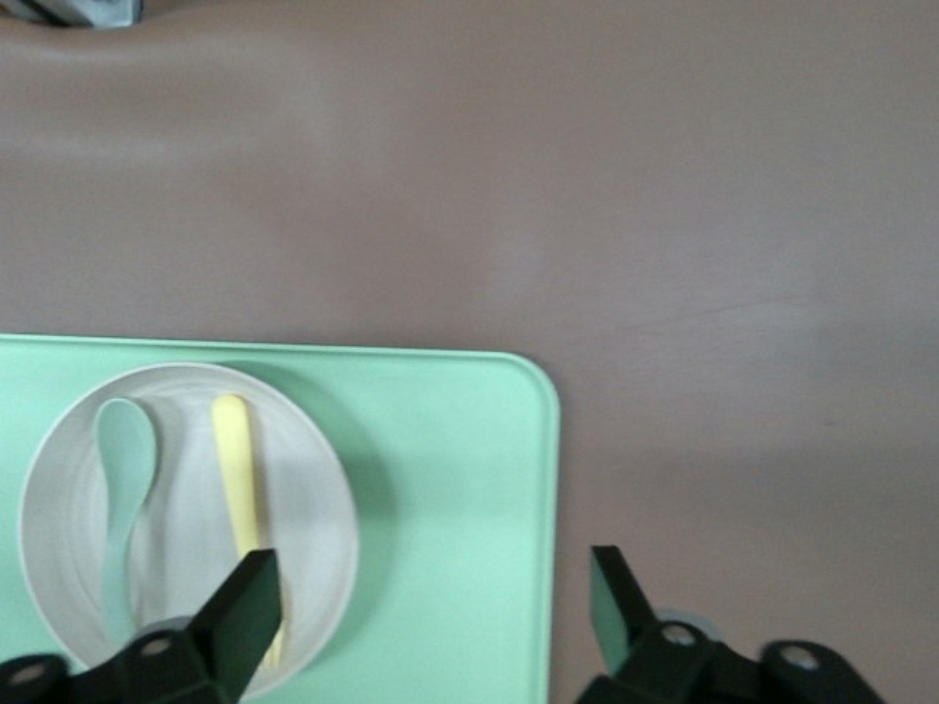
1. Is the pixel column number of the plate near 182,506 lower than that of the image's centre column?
Yes.
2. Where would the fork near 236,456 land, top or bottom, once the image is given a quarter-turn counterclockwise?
Bottom.
